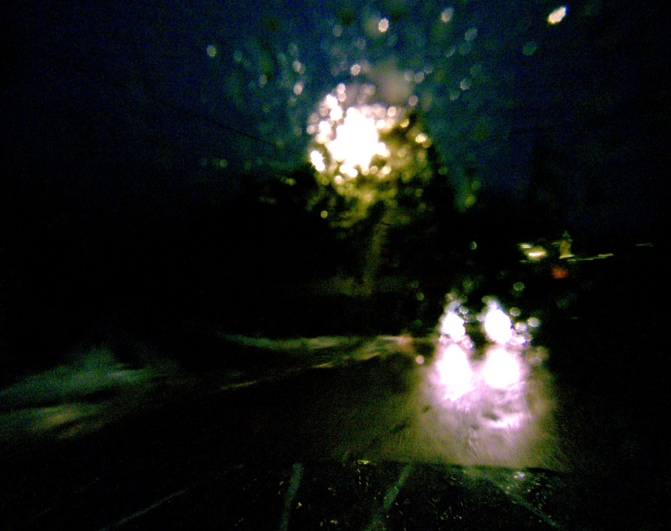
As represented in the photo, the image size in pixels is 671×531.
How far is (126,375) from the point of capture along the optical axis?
23.0 feet

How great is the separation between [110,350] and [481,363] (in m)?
12.3

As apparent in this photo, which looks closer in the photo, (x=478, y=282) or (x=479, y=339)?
(x=479, y=339)

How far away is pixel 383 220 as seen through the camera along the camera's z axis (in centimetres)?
1354

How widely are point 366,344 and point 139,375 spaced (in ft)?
21.4

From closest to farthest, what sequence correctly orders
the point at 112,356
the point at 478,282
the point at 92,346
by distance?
the point at 112,356 < the point at 92,346 < the point at 478,282

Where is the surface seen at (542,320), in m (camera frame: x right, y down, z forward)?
(10.35, 2.81, 17.82)

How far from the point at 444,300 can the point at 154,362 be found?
44.1ft

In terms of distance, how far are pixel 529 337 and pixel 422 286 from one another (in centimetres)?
459

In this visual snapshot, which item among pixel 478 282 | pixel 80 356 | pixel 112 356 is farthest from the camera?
pixel 478 282

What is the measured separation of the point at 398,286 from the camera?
1401cm

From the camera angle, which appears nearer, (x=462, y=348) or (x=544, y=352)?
(x=544, y=352)

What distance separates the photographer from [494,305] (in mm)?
11273

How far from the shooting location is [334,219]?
15471mm

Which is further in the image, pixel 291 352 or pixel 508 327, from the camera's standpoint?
pixel 508 327

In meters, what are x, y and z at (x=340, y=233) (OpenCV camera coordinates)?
(0.15, -1.28, 13.70)

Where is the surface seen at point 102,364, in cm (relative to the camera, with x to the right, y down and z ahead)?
(-587, 244, 755)

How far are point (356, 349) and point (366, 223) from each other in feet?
14.0

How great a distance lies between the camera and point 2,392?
4.65 m

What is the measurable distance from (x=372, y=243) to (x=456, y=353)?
17.0 ft

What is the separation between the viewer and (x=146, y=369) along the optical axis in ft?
24.9

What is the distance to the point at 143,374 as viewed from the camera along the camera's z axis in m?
6.92

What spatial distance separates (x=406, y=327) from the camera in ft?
47.8
